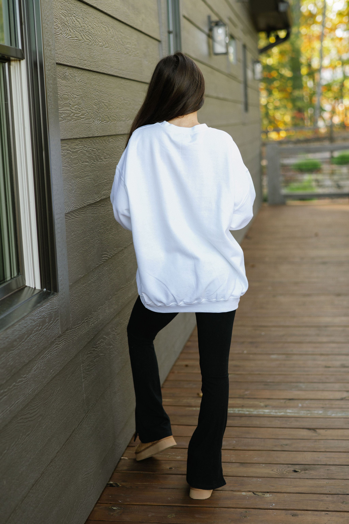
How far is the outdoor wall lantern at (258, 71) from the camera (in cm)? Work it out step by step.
Edges: (257, 60), (258, 80)
Physical span ≈ 34.7 cm
Span in pixels = √((258 − 257)² + (80 − 60)²) = 20 px
Focal length ≈ 520 px
Depth = focal length × physical span / span in pixels = 520 × 34.7 / 20 = 902.2 cm
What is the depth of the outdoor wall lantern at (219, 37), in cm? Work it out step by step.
Edges: (217, 20), (221, 54)
Physical span ≈ 29.1 cm
Span in pixels = √((221 − 217)² + (54 − 20)²) = 34 px
Depth = focal length × physical span / span in pixels = 520 × 29.1 / 34 = 445.1 cm
